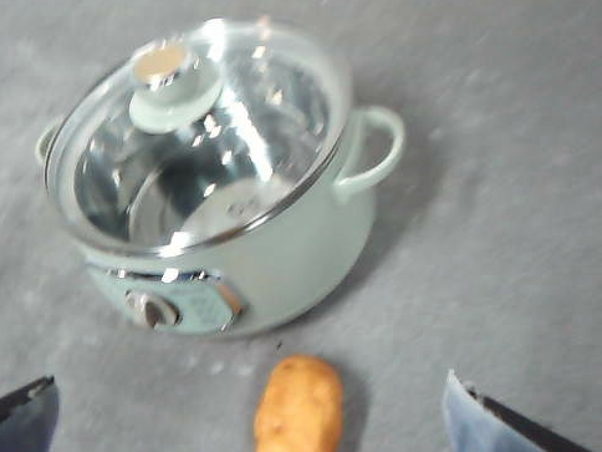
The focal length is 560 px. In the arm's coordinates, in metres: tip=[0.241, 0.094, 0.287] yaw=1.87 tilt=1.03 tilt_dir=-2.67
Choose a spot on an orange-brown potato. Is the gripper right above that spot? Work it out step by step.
Orange-brown potato: pixel (299, 415)
Going straight down, the gripper lands: below the image
Offset right in the image ≈ -0.035 m
Offset up in the image ≈ 0.098 m
Image right, in the arm's axes = (cos(yaw), sin(yaw)) = (cos(1.87), sin(1.87)) = (-0.295, 0.956)
Image up, in the arm's axes = (-sin(yaw), cos(yaw)) = (-0.956, -0.295)
Move = offset right × image right + offset up × image up = -0.035 × (-0.295, 0.956) + 0.098 × (-0.956, -0.295) = (-0.083, -0.062) m
New position = tip + move = (0.241, 0.094) + (-0.083, -0.062) = (0.158, 0.032) m
Length of the move = √((-0.083)² + (-0.062)²) = 0.104 m
Lined up (within 0.02 m)? 0.104 ≥ 0.02, so no
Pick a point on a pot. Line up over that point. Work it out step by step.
Pot: pixel (210, 194)
Going straight down, the gripper lands: below the image
Offset right in the image ≈ -0.118 m
Offset up in the image ≈ 0.335 m
Image right, in the arm's axes = (cos(yaw), sin(yaw)) = (cos(1.87), sin(1.87)) = (-0.295, 0.956)
Image up, in the arm's axes = (-sin(yaw), cos(yaw)) = (-0.956, -0.295)
Move = offset right × image right + offset up × image up = -0.118 × (-0.295, 0.956) + 0.335 × (-0.956, -0.295) = (-0.285, -0.212) m
New position = tip + move = (0.241, 0.094) + (-0.285, -0.212) = (-0.044, -0.118) m
Length of the move = √((-0.285)² + (-0.212)²) = 0.355 m
Lined up to begin with (within 0.02 m)? 0.355 ≥ 0.02, so no
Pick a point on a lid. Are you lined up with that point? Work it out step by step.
Lid: pixel (174, 173)
Going straight down, the gripper lands: below the image
Offset right in the image ≈ -0.142 m
Offset up in the image ≈ 0.337 m
Image right, in the arm's axes = (cos(yaw), sin(yaw)) = (cos(1.87), sin(1.87)) = (-0.295, 0.956)
Image up, in the arm's axes = (-sin(yaw), cos(yaw)) = (-0.956, -0.295)
Move = offset right × image right + offset up × image up = -0.142 × (-0.295, 0.956) + 0.337 × (-0.956, -0.295) = (-0.280, -0.235) m
New position = tip + move = (0.241, 0.094) + (-0.280, -0.235) = (-0.039, -0.141) m
Length of the move = √((-0.280)² + (-0.235)²) = 0.366 m
Lined up (within 0.02 m)? 0.366 ≥ 0.02, so no
